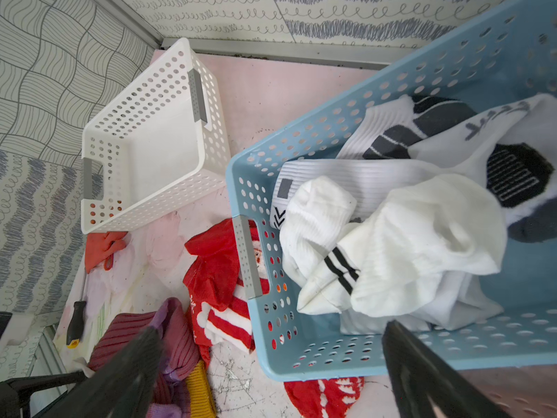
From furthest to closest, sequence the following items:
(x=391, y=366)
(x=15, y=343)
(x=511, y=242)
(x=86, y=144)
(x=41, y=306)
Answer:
(x=41, y=306) → (x=86, y=144) → (x=15, y=343) → (x=511, y=242) → (x=391, y=366)

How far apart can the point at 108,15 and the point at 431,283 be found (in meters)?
0.697

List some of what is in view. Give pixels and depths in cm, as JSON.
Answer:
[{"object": "blue basket", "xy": [317, 361], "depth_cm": 20.3}]

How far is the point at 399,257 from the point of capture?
0.177 meters

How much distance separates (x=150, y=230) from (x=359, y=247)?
1.299ft

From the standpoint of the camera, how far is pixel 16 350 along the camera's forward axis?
0.538 meters

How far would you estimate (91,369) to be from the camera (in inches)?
12.56

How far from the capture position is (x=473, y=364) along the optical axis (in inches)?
5.93

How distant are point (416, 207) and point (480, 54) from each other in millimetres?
154

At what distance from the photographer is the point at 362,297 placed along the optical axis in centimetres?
18.0

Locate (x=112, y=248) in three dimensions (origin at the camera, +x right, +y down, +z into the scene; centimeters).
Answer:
(-33.4, 7.3, 45.5)

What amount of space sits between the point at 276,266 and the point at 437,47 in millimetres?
235

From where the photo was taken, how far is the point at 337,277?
0.206 m

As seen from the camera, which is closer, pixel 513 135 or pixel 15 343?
pixel 513 135

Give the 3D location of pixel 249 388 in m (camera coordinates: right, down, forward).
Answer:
(-0.038, 0.218, 0.308)

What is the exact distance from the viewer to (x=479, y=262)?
0.499 ft

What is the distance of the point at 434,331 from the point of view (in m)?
0.199

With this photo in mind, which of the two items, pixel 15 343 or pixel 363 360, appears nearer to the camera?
pixel 363 360
